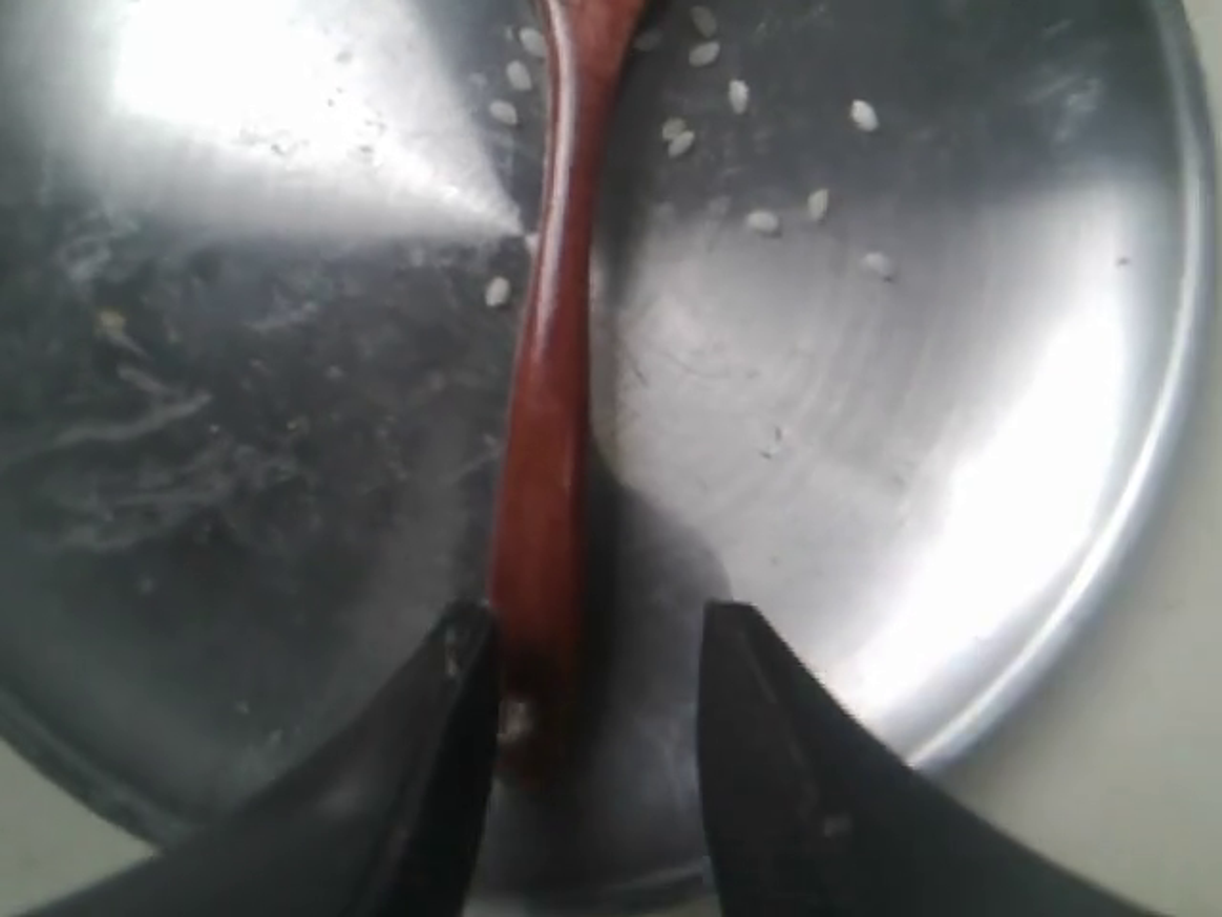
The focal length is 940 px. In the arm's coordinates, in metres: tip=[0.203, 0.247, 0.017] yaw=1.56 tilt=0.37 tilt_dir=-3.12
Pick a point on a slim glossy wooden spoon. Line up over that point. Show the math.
Slim glossy wooden spoon: pixel (537, 583)
Spot straight below the gripper: (602, 630)
Offset right in the picture ~ -0.009 m
Offset up in the picture ~ 0.009 m
Picture right, in the arm's axes = (cos(yaw), sin(yaw)) = (cos(1.56), sin(1.56)) = (0.011, 1.000)
Picture up, in the arm's axes = (-sin(yaw), cos(yaw)) = (-1.000, 0.011)
Move = offset right * picture right + offset up * picture up = -0.009 * (0.011, 1.000) + 0.009 * (-1.000, 0.011) = (-0.009, -0.009) m
Goal = tip + move = (0.203, 0.247) + (-0.009, -0.009) = (0.194, 0.238) m
Distance to move = sqrt((-0.009)**2 + (-0.009)**2) = 0.013 m
Lined up before moving (within 0.02 m)? 0.013 < 0.02, so yes
